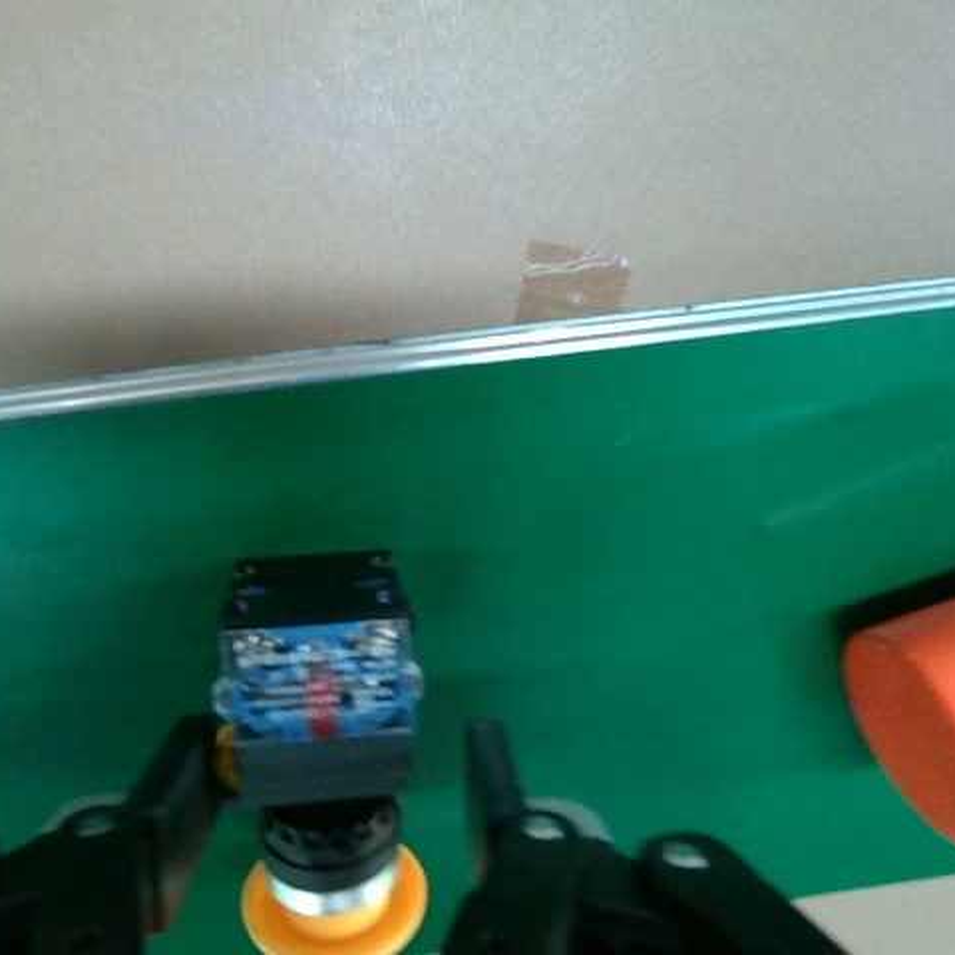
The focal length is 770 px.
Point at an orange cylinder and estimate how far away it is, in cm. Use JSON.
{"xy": [938, 675], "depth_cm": 15.0}
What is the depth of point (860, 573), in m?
0.167
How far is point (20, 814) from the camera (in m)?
0.169
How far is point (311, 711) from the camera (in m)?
0.128
